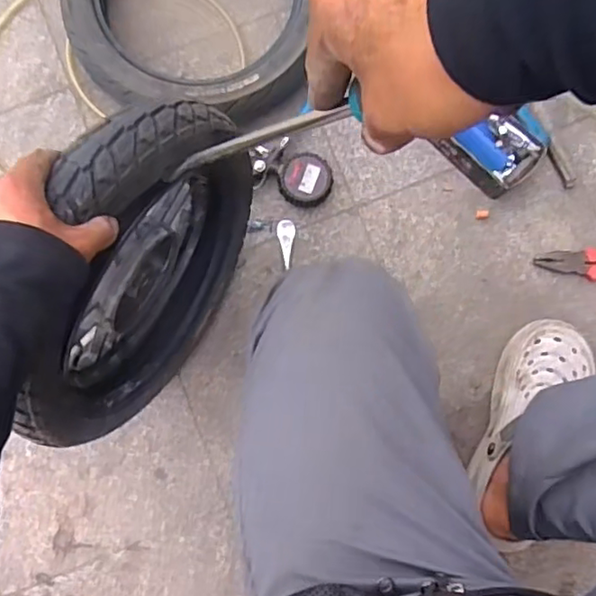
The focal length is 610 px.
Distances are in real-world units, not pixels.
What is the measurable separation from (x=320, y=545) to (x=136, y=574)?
41.1 centimetres

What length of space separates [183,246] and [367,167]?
278 mm

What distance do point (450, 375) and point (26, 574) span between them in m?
0.593

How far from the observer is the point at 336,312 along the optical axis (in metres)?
0.519

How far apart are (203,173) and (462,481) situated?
1.259 feet

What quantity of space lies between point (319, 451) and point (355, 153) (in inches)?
19.10

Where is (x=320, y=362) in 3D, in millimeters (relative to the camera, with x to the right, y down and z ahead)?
(19, 52, 497)

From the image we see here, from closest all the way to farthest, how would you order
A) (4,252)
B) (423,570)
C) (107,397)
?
(4,252) < (423,570) < (107,397)

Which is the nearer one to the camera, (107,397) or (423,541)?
(423,541)

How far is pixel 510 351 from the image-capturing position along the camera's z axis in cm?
77.8

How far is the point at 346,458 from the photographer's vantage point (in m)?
0.465

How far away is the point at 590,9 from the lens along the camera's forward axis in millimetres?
148

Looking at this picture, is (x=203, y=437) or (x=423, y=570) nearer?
(x=423, y=570)

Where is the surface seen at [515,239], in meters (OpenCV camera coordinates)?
(0.293, -0.080, 0.827)

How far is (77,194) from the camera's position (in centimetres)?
45.5

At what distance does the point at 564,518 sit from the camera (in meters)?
0.619

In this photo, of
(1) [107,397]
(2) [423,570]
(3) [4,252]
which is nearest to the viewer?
(3) [4,252]

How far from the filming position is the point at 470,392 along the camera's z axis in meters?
0.796

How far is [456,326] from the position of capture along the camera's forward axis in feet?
2.650

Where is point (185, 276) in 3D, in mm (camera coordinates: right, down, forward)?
(-136, -26, 736)

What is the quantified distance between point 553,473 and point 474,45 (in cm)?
56.4

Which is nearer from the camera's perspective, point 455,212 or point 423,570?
point 423,570

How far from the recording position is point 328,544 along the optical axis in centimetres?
44.5
